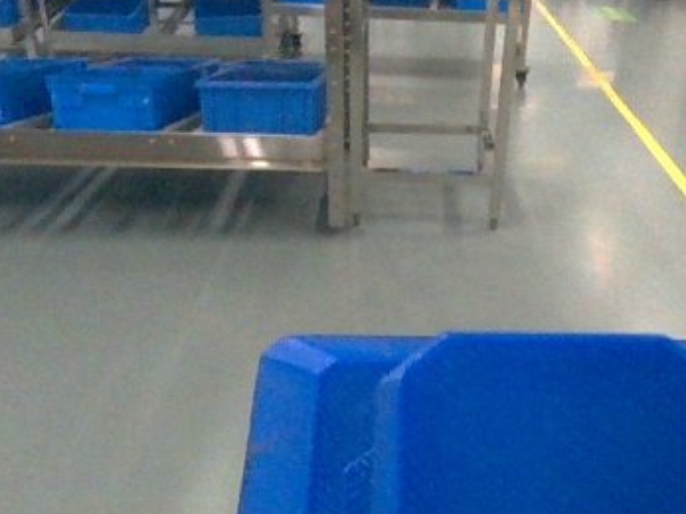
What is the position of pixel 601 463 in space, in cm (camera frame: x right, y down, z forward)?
(2.1, 1.7, 6.2)

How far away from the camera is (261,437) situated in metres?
0.066

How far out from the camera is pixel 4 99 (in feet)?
8.443

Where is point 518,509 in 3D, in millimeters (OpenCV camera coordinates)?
(14, 20, 61)

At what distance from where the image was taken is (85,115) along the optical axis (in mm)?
2496

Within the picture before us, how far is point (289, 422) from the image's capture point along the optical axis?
2.63 inches

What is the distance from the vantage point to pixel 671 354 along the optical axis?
6.7 centimetres

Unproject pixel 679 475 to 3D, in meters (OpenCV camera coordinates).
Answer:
(0.027, 0.018, 0.061)

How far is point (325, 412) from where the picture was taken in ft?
0.221

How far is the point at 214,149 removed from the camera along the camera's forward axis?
8.034ft

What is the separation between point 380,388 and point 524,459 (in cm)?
1.3

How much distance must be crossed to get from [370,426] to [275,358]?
0.011 metres

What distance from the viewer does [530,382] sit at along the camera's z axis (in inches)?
2.56

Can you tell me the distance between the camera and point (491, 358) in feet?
0.217
